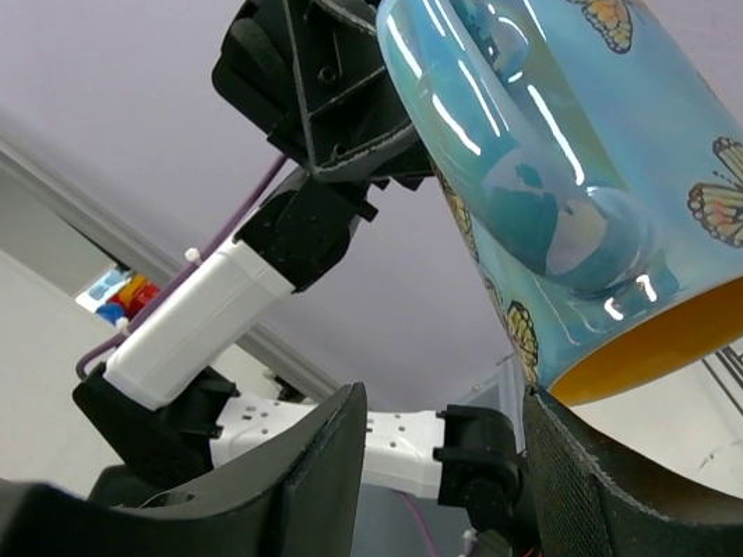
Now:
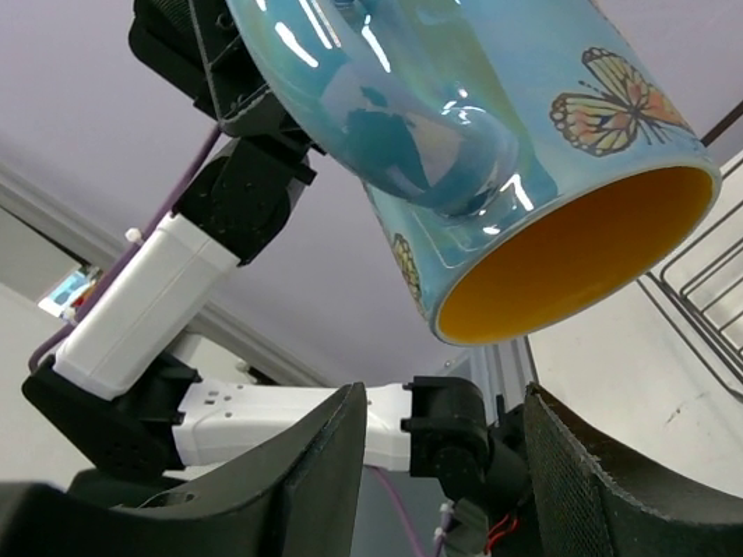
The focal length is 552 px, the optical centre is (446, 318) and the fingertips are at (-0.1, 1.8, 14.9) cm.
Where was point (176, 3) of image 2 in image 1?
[264, 47]
